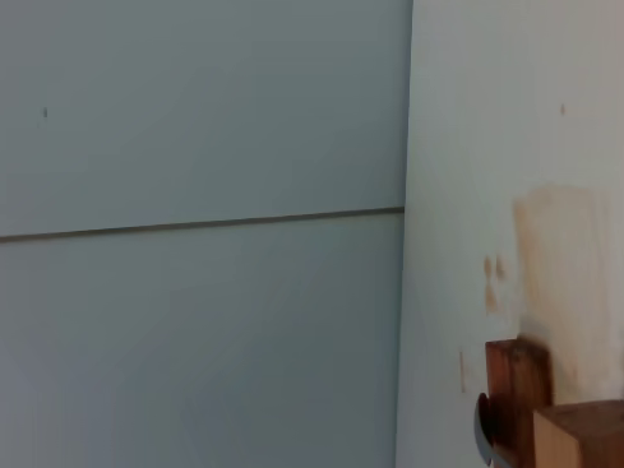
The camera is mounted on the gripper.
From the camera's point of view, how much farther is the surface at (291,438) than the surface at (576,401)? Approx. 27.8 centimetres
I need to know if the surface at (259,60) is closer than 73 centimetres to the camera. Yes
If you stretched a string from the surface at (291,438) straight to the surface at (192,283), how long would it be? Approx. 14.3 centimetres
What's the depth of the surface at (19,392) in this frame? Approx. 49.3 centimetres
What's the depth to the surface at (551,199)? Approx. 28.8 centimetres
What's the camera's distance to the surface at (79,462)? Approx. 53.1 centimetres
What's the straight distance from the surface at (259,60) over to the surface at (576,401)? Approx. 27.7 centimetres
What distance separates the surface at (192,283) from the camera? Approx. 49.7 centimetres
